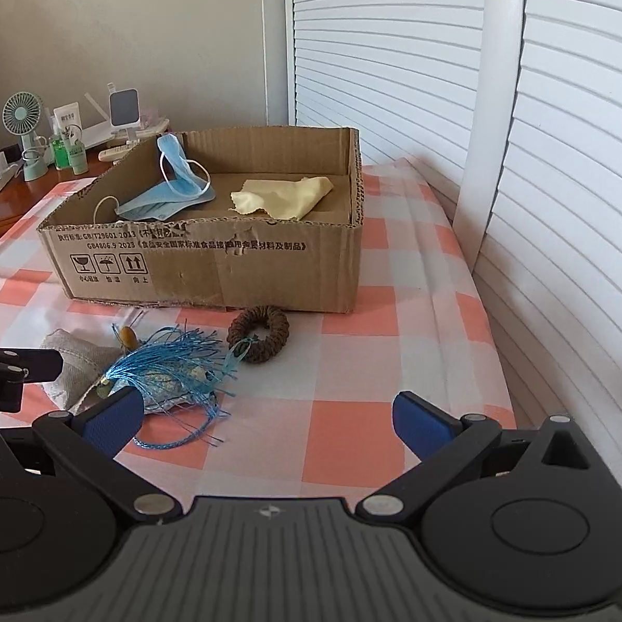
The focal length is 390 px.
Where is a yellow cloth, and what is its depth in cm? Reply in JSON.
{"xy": [283, 195], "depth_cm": 39.8}
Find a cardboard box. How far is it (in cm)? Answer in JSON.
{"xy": [205, 274], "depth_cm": 27.7}
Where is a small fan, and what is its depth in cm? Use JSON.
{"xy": [23, 117], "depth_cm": 68.0}
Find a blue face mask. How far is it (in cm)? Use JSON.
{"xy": [174, 190], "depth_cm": 37.2}
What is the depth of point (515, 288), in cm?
32.4
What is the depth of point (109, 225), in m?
0.263
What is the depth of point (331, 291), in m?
0.270
